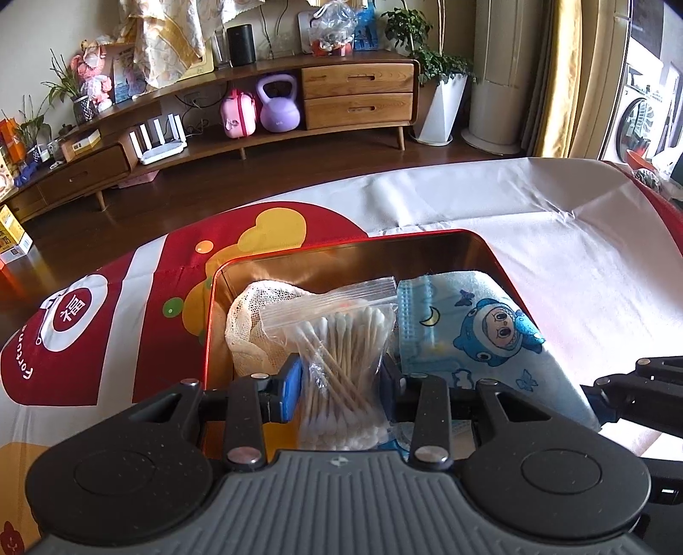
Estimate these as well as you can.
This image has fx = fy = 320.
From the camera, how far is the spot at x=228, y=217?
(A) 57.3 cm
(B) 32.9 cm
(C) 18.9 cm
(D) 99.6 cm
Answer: B
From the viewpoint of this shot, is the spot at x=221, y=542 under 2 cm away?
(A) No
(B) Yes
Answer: A
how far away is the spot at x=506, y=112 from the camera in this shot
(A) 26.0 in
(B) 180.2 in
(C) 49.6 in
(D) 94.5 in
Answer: C
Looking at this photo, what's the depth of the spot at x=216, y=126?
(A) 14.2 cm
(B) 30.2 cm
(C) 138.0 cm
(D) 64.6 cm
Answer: C
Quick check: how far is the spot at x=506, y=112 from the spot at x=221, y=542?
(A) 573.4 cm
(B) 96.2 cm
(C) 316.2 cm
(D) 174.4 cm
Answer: D
